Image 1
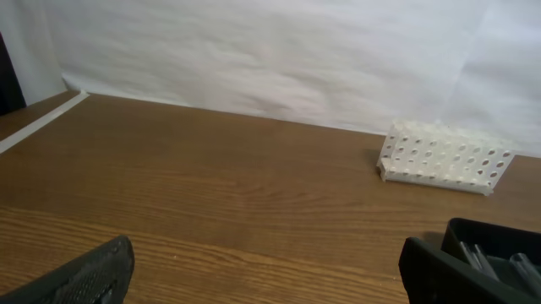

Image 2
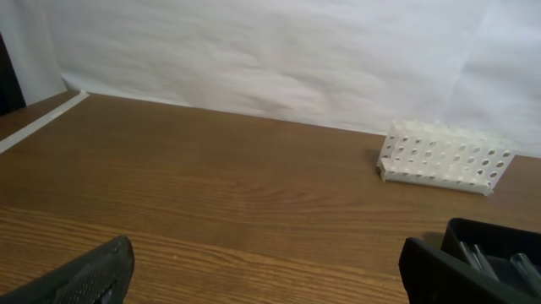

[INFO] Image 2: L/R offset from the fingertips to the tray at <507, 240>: Right 11 in.
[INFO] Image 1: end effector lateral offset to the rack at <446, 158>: Right 11 in.
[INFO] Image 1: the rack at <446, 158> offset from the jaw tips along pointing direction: 13 in.
